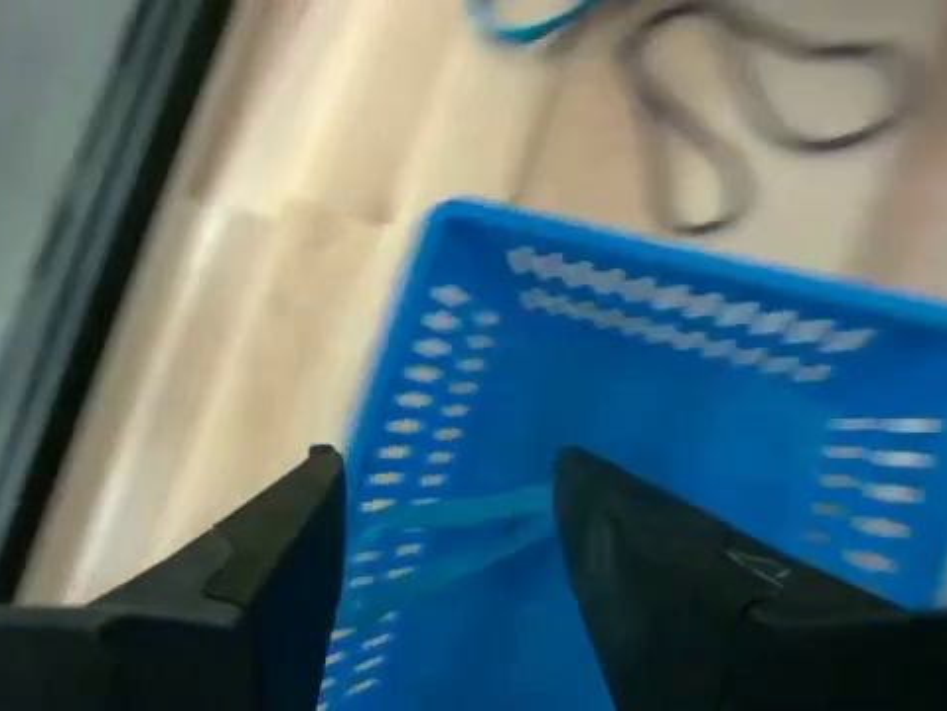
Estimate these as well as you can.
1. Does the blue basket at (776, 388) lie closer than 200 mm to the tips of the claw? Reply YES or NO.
YES.
